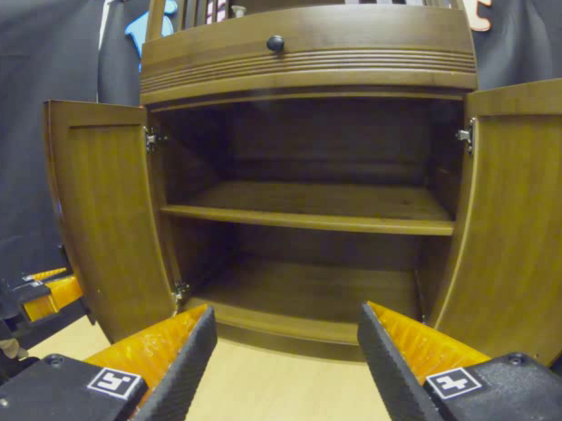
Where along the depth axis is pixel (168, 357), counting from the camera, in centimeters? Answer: 9.5 centimeters
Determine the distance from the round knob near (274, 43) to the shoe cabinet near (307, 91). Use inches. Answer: 3.9 inches
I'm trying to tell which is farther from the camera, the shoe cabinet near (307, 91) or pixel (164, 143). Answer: Pixel (164, 143)
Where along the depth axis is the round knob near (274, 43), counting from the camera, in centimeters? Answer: 36.0 centimeters
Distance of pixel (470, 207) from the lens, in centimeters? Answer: 33.4 centimeters
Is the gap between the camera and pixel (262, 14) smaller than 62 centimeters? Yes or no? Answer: Yes
